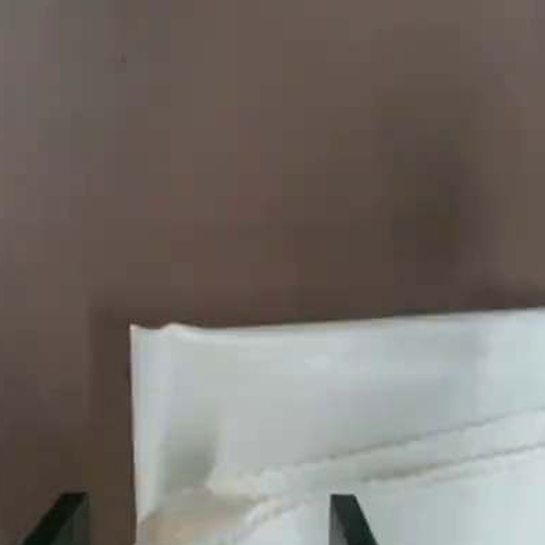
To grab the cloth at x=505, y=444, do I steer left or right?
right
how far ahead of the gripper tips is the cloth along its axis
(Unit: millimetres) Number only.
62
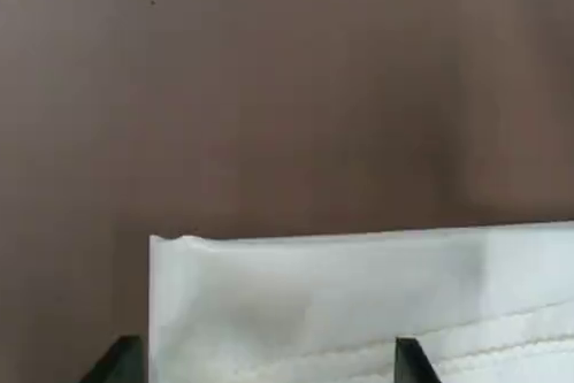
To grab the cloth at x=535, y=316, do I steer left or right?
right
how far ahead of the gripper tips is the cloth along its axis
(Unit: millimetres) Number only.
59
